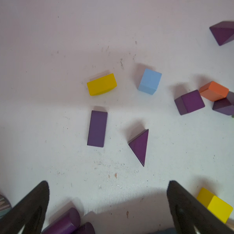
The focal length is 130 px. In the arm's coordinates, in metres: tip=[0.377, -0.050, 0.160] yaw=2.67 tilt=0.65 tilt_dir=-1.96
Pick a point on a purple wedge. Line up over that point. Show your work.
Purple wedge: pixel (139, 145)
Going straight down, the gripper lands at: (112, 159)
Offset right in the picture ≈ 0.045 m
Offset up in the picture ≈ 0.023 m
Picture right, in the arm's axes = (cos(yaw), sin(yaw)) = (cos(2.67), sin(2.67)) = (-0.891, 0.454)
Picture up, in the arm's axes = (-sin(yaw), cos(yaw)) = (-0.454, -0.891)
Move = offset right × picture right + offset up × picture up = 0.045 × (-0.891, 0.454) + 0.023 × (-0.454, -0.891) = (-0.051, 0.000) m
Target = tip + move = (0.377, -0.050) + (-0.051, 0.000) = (0.326, -0.050) m
Distance to move = √((-0.051)² + 0.000²) = 0.051 m
Lined up to begin with (within 0.02 m)? 0.051 ≥ 0.02, so no
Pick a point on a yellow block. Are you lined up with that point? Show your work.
Yellow block: pixel (101, 84)
Going straight down, the gripper lands at: (112, 159)
Offset right in the picture ≈ -0.018 m
Offset up in the picture ≈ 0.129 m
Picture right, in the arm's axes = (cos(yaw), sin(yaw)) = (cos(2.67), sin(2.67)) = (-0.891, 0.454)
Picture up, in the arm's axes = (-sin(yaw), cos(yaw)) = (-0.454, -0.891)
Move = offset right × picture right + offset up × picture up = -0.018 × (-0.891, 0.454) + 0.129 × (-0.454, -0.891) = (-0.043, -0.123) m
Target = tip + move = (0.377, -0.050) + (-0.043, -0.123) = (0.334, -0.173) m
Distance to move = √((-0.043)² + (-0.123)²) = 0.130 m
Lined up (within 0.02 m)? 0.130 ≥ 0.02, so no
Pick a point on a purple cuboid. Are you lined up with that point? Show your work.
Purple cuboid: pixel (96, 129)
Going straight down, the gripper lands at: (112, 159)
Offset right in the picture ≈ -0.027 m
Offset up in the picture ≈ 0.050 m
Picture right, in the arm's axes = (cos(yaw), sin(yaw)) = (cos(2.67), sin(2.67)) = (-0.891, 0.454)
Picture up, in the arm's axes = (-sin(yaw), cos(yaw)) = (-0.454, -0.891)
Move = offset right × picture right + offset up × picture up = -0.027 × (-0.891, 0.454) + 0.050 × (-0.454, -0.891) = (0.001, -0.057) m
Target = tip + move = (0.377, -0.050) + (0.001, -0.057) = (0.378, -0.107) m
Distance to move = √(0.001² + (-0.057)²) = 0.057 m
Lined up (within 0.02 m)? 0.057 ≥ 0.02, so no
